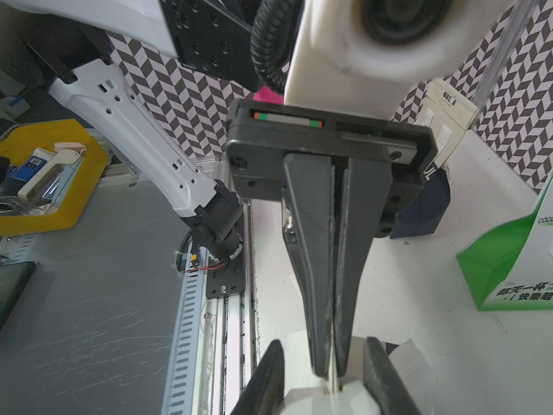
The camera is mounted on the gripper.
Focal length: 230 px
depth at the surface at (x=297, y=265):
9 cm
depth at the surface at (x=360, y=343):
10 cm
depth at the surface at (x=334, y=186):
10 cm
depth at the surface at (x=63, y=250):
57 cm
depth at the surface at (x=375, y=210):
9 cm
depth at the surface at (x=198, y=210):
38 cm
